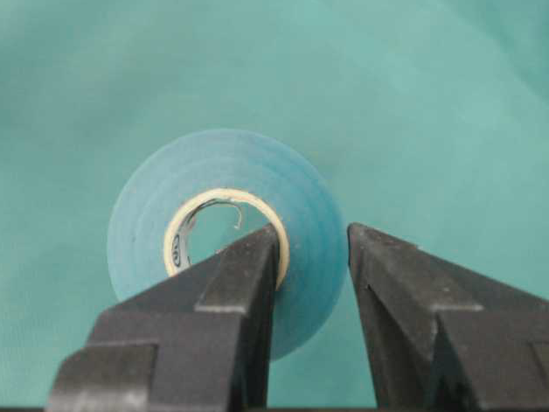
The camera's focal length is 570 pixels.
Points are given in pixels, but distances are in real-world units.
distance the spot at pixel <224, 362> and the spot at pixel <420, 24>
about 0.254 m

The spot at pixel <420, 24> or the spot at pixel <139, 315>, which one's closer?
the spot at pixel <139, 315>

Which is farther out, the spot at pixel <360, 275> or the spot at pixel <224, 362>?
the spot at pixel <360, 275>

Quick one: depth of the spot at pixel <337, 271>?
about 0.148 m

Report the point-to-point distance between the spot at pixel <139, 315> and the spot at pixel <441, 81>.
about 0.241 m

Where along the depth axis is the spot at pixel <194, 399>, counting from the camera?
about 0.077 m

